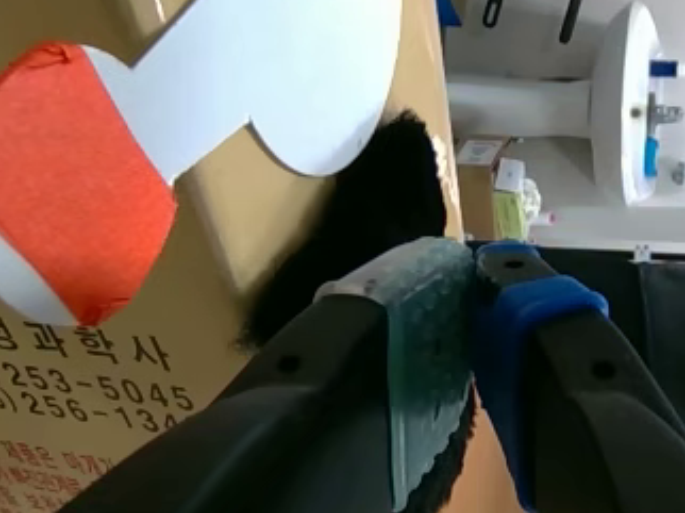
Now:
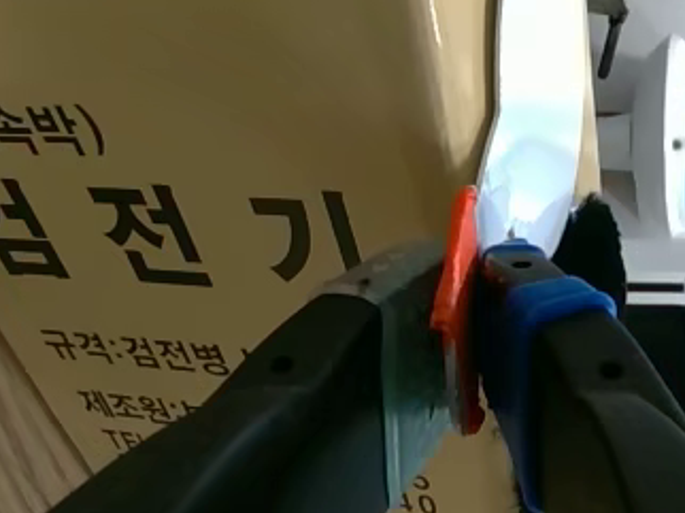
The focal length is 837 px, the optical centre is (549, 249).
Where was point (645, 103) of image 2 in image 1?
[605, 69]
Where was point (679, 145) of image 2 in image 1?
[638, 114]
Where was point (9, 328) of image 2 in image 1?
out of view
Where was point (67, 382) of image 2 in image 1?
out of view
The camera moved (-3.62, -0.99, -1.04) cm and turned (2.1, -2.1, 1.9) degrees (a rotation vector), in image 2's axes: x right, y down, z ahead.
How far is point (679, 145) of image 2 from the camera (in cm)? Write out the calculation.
Match in image 1: (638, 114)
Lens distortion: small
With the camera's turn undone = (638, 114) rotated by (-2.1, 2.1, -1.9) degrees = (665, 141)
Parallax in x = 665 − 679 = -14 px
Pixels from centre = 665 − 549 = 116 px
Depth = (focal length × move right − pixels from centre × move ahead) ÷ parallax = (837 × (-3.62) − 116 × (-1.04)) ÷ (-14) = (-3029.94 − (-120.64)) ÷ (-14) = -2909.3 ÷ (-14) = 207.8 cm
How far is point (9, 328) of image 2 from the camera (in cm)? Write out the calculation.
Match in image 1: out of view, so can't triangulate
Depth ≈ 17.1 cm
